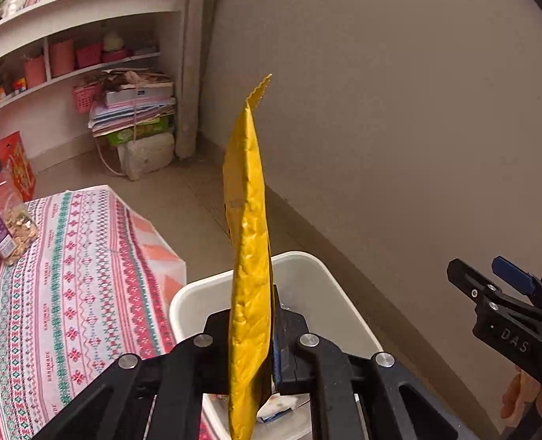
Operator: What distance separates point (x=208, y=369) from the camera (millimetres)?
Robot: 67 millimeters
Operator: What distance separates point (x=185, y=178) from the camera (millimetres)?
Robot: 868 millimeters
Operator: What distance separates point (x=145, y=306) from the camera (millimetres)?
Robot: 255 millimeters
Operator: What distance separates point (x=132, y=300) from the camera (millimetres)?
Robot: 255 millimeters
Operator: What distance separates point (x=231, y=32) from the camera (millimetres)?
Robot: 624 millimeters
Operator: What distance separates point (x=414, y=350) from the camera (millimetres)?
Robot: 489 millimeters
